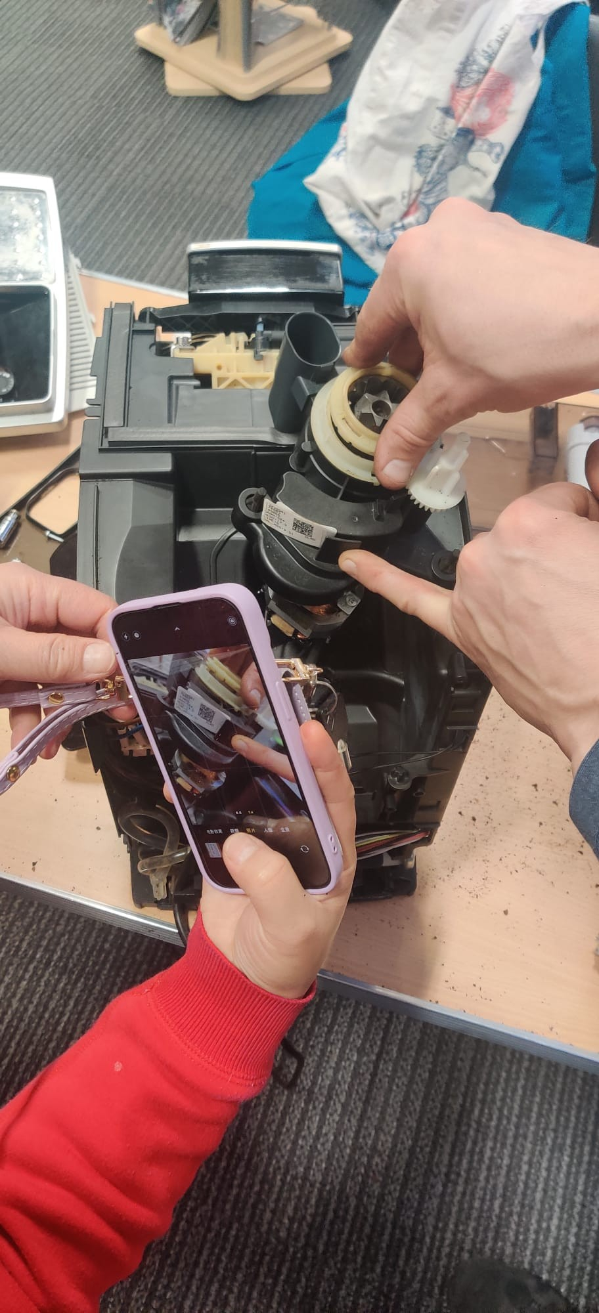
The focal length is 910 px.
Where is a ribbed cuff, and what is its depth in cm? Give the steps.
Location: (223, 1011)
Endpoints: (175, 964), (272, 1059)
Apparent size = sqrt((272 - 175)^2 + (1059 - 964)^2) = 136 px
Real size ≈ 7.0 cm
Distance = focal length * real size / apparent size = 910 * 7.0 / 136 = 46.8 cm
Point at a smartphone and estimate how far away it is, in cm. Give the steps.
Location: (224, 729)
Endpoints: (161, 597), (311, 891)
Apparent size = sqrt((311 - 161)^2 + (891 - 597)^2) = 330 px
Real size ≈ 15.8 cm
Distance = focal length * real size / apparent size = 910 * 15.8 / 330 = 43.6 cm
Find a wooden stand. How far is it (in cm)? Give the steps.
Location: (289, 88)
Endpoints: (164, 83), (331, 83)
Apparent size = 331 - 164 = 167 px
Real size ≈ 28.8 cm
Distance = focal length * real size / apparent size = 910 * 28.8 / 167 = 156.9 cm
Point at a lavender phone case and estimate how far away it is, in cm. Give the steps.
Location: (277, 704)
Endpoints: (188, 591), (332, 887)
Apparent size = sqrt((332 - 188)^2 + (887 - 591)^2) = 329 px
Real size ≈ 14.6 cm
Distance = focal length * real size / apparent size = 910 * 14.6 / 329 = 40.4 cm
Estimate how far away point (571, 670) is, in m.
0.423
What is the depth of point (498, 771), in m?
0.674
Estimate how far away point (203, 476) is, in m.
0.547
